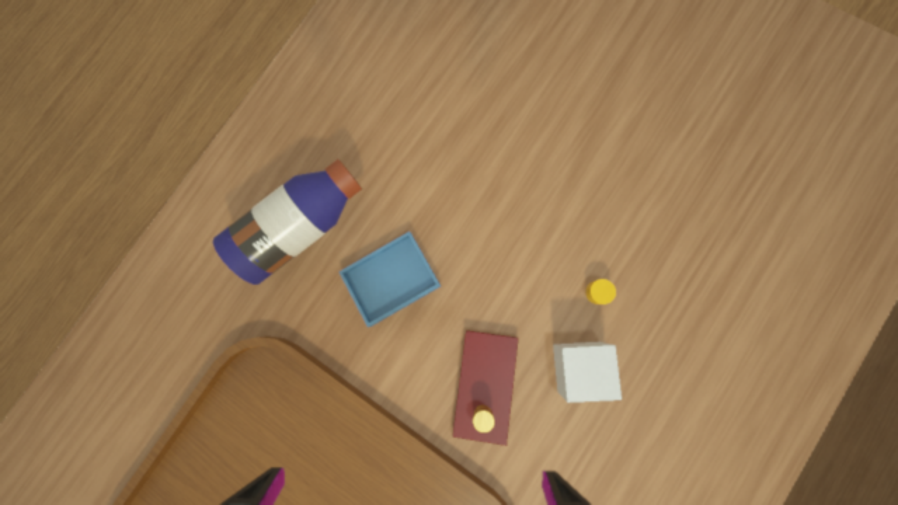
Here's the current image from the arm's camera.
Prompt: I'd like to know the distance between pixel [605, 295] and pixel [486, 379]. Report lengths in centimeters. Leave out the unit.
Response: 11.0

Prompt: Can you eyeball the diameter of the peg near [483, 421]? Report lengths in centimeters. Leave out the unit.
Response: 1.4

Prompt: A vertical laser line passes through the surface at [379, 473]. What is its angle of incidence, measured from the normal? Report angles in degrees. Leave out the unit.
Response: 0

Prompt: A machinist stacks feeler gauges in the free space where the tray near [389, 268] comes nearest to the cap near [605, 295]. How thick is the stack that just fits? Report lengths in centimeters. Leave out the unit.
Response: 11.5

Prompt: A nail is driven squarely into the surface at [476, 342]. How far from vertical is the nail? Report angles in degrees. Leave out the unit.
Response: 0

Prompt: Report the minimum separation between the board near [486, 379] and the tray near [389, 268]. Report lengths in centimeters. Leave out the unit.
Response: 4.0

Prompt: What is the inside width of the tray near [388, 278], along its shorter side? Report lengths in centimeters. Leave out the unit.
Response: 4.6

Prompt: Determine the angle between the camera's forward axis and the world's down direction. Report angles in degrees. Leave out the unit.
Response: 9

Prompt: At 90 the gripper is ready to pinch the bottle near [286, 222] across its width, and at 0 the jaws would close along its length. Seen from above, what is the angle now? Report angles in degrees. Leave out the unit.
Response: 39

